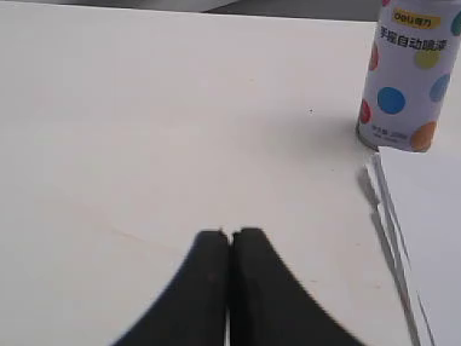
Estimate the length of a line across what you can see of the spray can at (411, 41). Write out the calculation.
True size ≈ 5.8 cm
Edge pixels: (375, 31), (456, 53)
Size in the image = √((456 − 375)² + (53 − 31)²) = 84 px
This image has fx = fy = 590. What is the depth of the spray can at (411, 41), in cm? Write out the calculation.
Depth = focal length × true size / size in the image = 590 × 5.8 / 84 = 40.7 cm
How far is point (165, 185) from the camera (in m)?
0.420
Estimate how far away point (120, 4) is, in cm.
92.5
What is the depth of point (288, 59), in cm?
59.6
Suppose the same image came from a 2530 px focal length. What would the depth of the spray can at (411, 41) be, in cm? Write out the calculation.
Depth = focal length × true size / size in the image = 2530 × 5.8 / 84 = 174.7 cm
